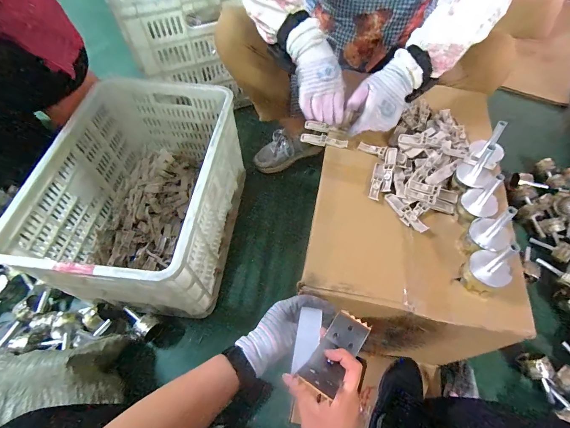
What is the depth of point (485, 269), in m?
0.417
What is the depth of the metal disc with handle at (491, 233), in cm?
47.7
